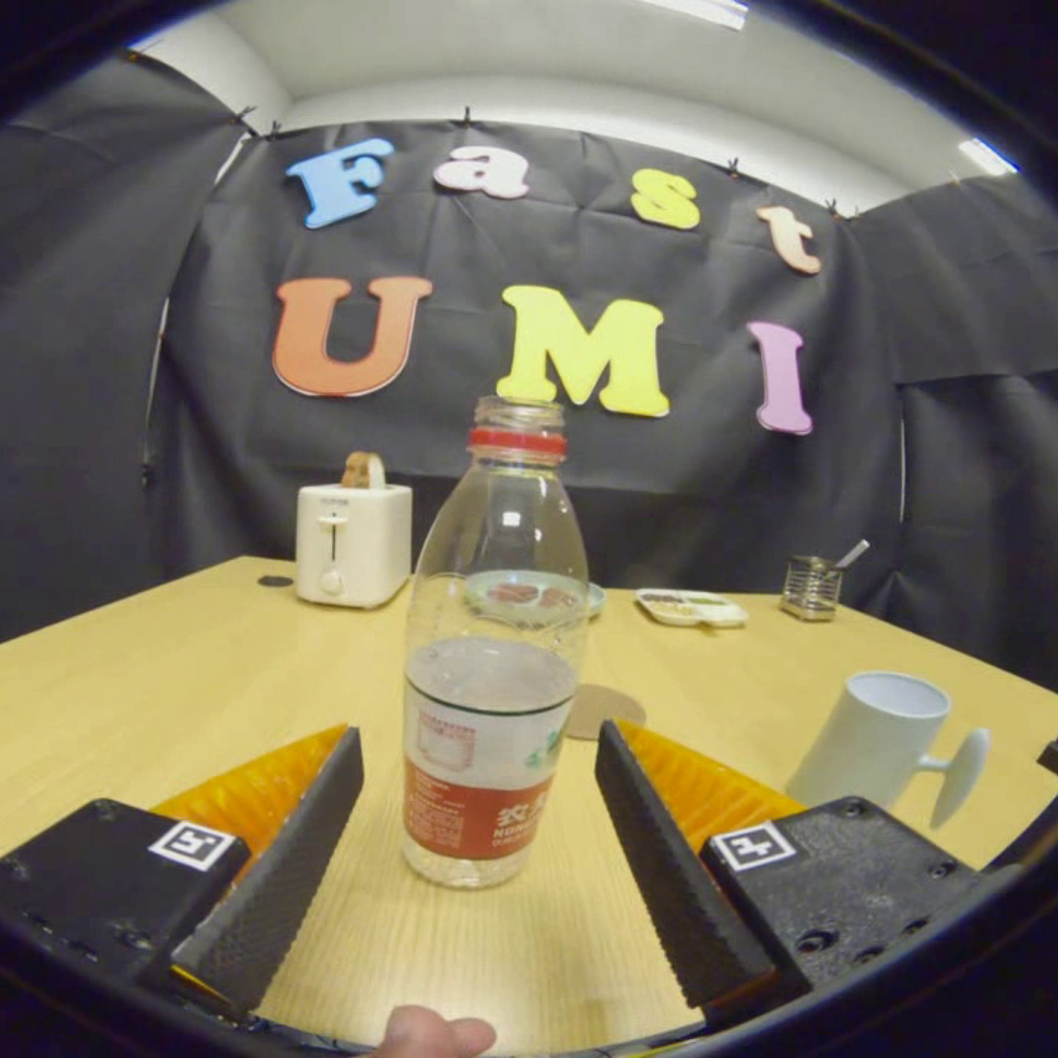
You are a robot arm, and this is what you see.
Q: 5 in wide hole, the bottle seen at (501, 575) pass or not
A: Yes
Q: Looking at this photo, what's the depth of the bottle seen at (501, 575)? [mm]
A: 143 mm, roughly.
